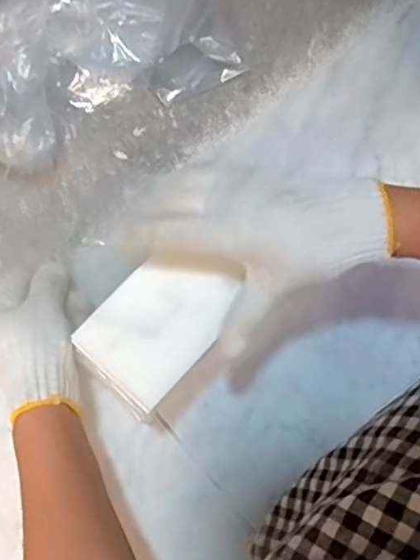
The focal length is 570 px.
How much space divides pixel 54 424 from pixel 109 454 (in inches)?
4.37

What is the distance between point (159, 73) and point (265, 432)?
0.36m

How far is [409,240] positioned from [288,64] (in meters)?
0.30

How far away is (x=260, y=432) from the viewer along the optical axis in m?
0.48

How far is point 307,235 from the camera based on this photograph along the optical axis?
367 millimetres

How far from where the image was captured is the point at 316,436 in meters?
0.48

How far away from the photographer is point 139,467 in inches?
18.11

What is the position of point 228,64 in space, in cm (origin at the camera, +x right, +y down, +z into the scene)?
(1.6, -20.8, 56.9)

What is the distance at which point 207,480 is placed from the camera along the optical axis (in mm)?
462

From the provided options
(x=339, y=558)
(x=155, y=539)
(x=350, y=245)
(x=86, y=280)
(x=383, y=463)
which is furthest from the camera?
(x=86, y=280)

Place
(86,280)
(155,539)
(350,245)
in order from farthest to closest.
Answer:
(86,280)
(155,539)
(350,245)

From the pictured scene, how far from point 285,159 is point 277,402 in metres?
0.23

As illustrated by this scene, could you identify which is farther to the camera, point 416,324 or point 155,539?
point 416,324

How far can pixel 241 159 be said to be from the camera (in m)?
0.55

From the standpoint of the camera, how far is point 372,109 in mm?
573

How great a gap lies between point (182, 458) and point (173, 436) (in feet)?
0.06

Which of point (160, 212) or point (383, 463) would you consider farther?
point (160, 212)

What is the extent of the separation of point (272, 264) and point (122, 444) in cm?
20.8

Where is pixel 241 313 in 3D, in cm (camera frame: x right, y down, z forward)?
(2.0, 2.2, 36.9)

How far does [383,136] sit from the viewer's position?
0.57m

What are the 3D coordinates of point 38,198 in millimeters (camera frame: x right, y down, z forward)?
(-162, -77, 532)

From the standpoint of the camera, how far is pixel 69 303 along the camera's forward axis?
46.1cm

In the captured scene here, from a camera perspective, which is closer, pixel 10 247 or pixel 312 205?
pixel 312 205
